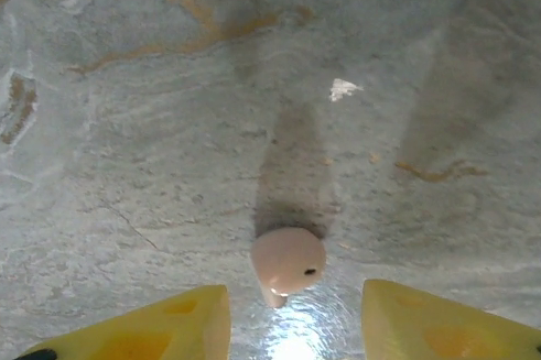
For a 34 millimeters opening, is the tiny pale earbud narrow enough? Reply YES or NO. YES
